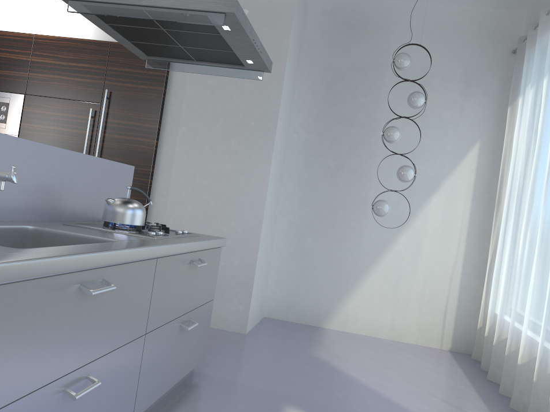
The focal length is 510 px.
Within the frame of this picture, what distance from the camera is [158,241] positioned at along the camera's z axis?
98.0 inches

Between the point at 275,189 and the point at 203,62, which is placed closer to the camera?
the point at 203,62

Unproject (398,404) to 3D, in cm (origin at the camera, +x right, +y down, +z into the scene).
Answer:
(81, 130, 336)

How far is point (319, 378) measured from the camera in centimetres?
367

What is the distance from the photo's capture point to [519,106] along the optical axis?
453 cm

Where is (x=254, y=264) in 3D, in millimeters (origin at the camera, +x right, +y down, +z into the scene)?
(-187, 531, 4630)

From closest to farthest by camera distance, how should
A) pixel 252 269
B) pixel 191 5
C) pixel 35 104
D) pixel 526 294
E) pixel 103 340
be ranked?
pixel 103 340 < pixel 191 5 < pixel 526 294 < pixel 252 269 < pixel 35 104

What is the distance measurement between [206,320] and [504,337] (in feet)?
8.04

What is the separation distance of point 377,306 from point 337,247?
2.39 ft

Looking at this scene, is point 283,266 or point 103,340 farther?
point 283,266

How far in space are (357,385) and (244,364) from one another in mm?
819

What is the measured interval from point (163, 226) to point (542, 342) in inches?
96.3

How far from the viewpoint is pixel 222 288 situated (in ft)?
15.3

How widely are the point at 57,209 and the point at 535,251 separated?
10.2 feet

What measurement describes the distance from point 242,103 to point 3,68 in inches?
95.5

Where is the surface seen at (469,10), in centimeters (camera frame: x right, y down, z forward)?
(200, -201, 522)

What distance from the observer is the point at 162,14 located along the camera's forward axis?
2472 millimetres

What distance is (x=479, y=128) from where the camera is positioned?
203 inches

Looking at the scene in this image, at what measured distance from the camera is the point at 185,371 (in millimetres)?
3056

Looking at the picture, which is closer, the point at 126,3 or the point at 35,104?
the point at 126,3

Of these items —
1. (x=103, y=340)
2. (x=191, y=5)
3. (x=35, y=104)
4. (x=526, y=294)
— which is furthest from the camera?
(x=35, y=104)

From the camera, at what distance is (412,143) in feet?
17.3

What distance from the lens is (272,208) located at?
5.00 metres
